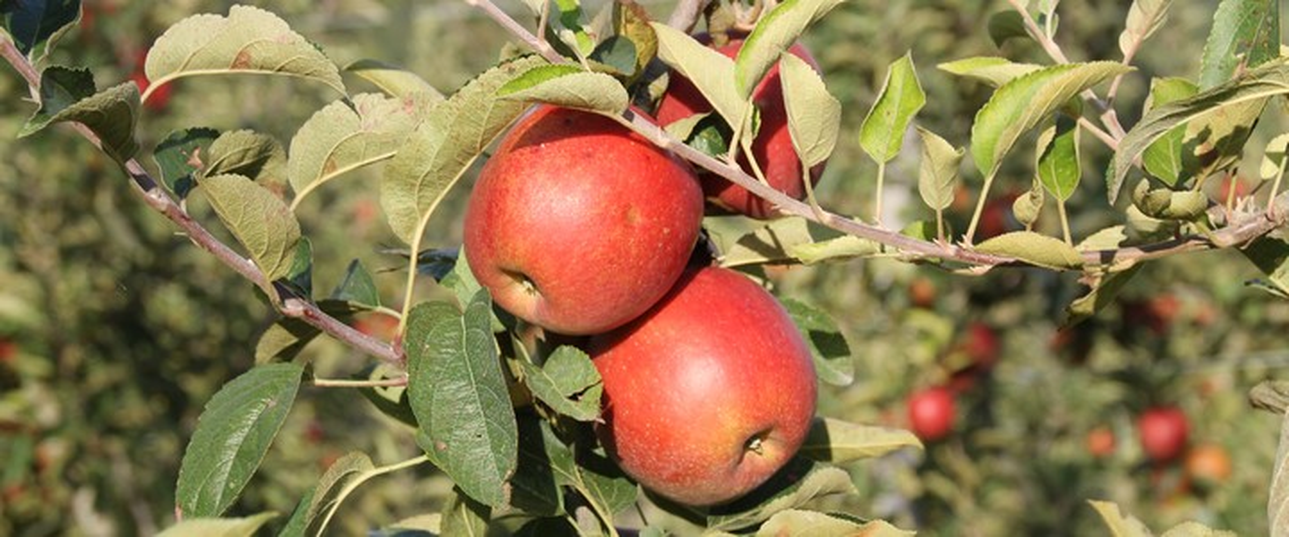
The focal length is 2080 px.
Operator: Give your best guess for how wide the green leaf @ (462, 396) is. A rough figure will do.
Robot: 1 inch
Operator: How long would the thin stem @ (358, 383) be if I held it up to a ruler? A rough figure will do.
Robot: 1 inch
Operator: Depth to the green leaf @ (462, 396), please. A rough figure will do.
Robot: 25 inches
